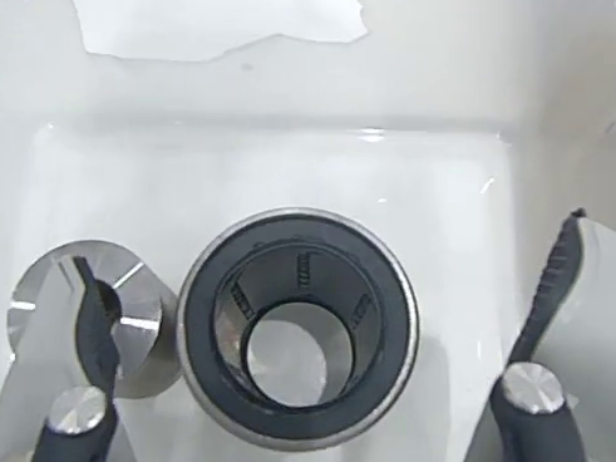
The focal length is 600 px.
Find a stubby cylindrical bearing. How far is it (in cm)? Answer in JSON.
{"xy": [299, 313], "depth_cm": 19.7}
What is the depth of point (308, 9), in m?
0.160
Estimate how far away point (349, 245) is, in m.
0.132
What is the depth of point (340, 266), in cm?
13.8
